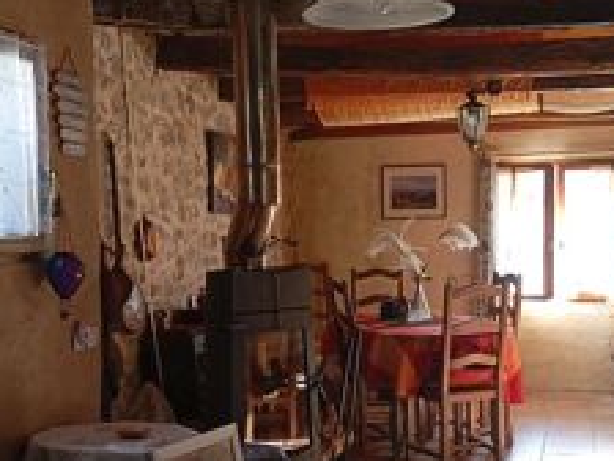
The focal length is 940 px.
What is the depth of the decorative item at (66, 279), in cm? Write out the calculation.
Edges: (64, 250), (64, 301)
Actual size ≈ 19.9 cm
Apparent size = 301 - 250 = 51 px
Distance from the camera = focal length × actual size / apparent size = 940 × 19.9 / 51 = 366.8 cm
